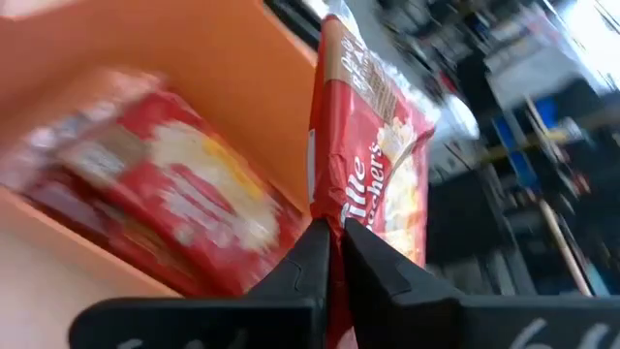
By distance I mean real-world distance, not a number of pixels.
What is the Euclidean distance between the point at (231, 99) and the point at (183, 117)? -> Looks like 5.0 cm.
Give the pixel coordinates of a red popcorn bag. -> (373, 154)
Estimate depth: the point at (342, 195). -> It's about 10.2 cm away.
